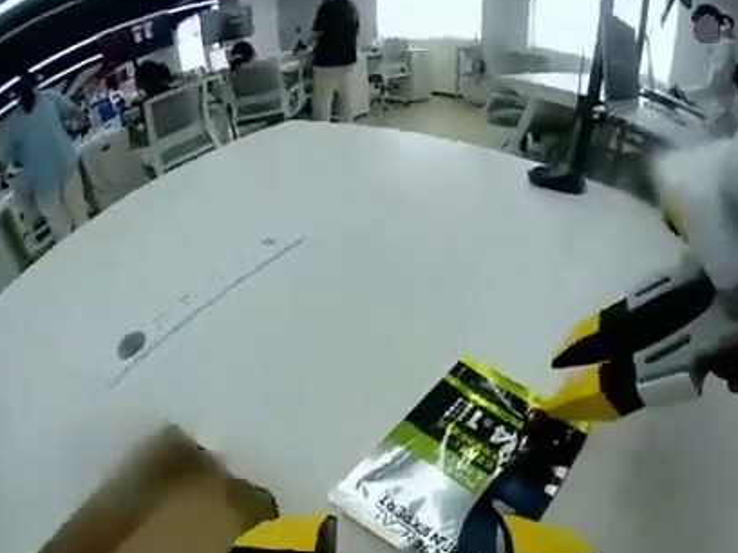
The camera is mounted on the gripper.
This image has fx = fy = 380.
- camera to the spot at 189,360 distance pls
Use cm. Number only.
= 33.3
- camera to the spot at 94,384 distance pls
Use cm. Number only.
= 32.2
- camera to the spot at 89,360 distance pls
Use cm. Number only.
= 35.0
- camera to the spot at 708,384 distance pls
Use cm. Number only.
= 24.1
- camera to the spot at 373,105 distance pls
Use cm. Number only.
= 388.4
